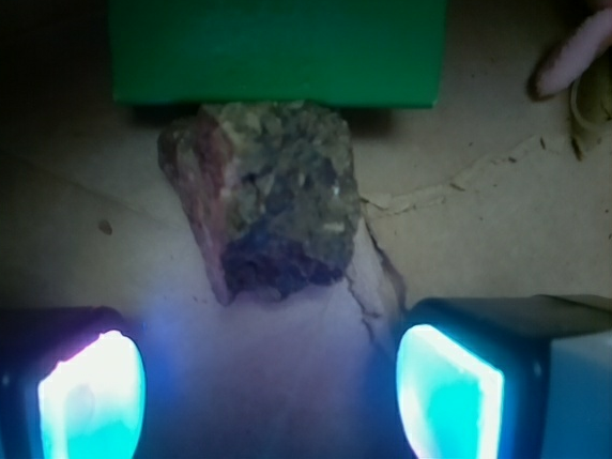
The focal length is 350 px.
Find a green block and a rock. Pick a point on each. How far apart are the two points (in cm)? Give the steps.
Green block: at (329, 25), depth ≈ 7.7 cm
Rock: at (259, 172), depth ≈ 6.4 cm
Gap across the image ≈ 3.7 cm
Depth gap = 7.7 - 6.4 = 1.3 cm
Straight-line distance = √(gap across the image² + depth gap²) = √(3.7² + 1.3²) = 3.9 cm
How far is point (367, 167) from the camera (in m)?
0.096
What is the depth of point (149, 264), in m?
0.093
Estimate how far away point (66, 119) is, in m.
0.098
